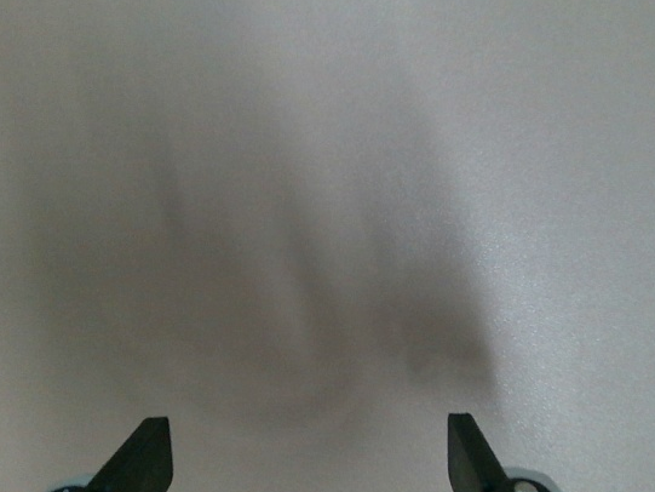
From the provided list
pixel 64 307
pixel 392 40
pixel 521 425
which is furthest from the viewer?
pixel 64 307

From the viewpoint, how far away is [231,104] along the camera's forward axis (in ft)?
0.740

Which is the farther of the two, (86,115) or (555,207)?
(86,115)

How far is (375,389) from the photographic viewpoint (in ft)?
0.672

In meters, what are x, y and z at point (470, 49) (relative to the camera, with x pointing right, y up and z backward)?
(0.064, 0.088, -0.206)

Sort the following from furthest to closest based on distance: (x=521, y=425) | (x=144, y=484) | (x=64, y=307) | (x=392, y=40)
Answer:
(x=64, y=307), (x=392, y=40), (x=521, y=425), (x=144, y=484)

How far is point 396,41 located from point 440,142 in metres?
0.051

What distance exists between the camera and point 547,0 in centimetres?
20.1

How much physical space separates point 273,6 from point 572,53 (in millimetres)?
138

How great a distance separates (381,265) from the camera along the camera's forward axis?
208mm

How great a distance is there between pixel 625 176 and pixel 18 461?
313 mm

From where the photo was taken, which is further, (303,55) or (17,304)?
(17,304)

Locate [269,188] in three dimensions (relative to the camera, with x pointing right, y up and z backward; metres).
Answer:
(-0.027, 0.027, -0.220)

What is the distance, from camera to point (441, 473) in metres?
0.197

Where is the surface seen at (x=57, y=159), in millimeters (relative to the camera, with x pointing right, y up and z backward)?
(-137, 44, -242)

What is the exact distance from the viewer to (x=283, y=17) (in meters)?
0.223

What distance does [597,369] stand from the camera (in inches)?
7.41

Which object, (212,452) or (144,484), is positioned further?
(212,452)

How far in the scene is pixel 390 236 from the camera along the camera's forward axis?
0.208 m

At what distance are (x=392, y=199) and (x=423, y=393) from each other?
86 mm

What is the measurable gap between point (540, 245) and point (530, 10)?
103 millimetres

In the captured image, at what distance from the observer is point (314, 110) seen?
0.218 meters

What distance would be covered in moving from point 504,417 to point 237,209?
0.491 feet
